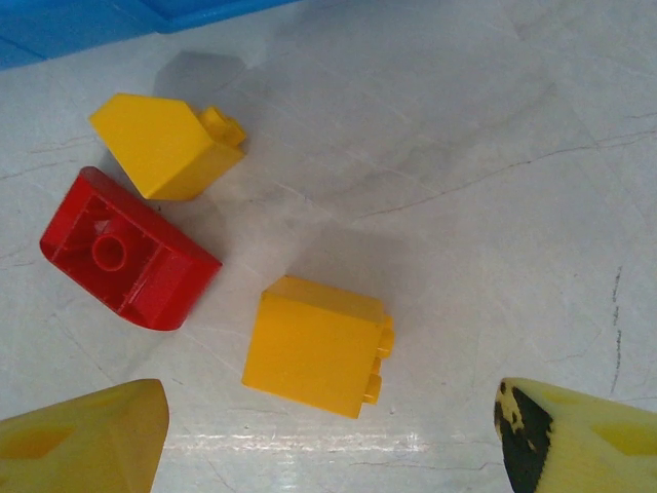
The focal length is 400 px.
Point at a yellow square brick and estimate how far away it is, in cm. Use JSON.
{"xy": [322, 338], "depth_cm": 12.2}
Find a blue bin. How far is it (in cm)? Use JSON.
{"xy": [39, 30], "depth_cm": 11.6}
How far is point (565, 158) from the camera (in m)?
0.138
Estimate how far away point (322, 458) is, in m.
0.160
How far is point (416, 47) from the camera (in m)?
0.140
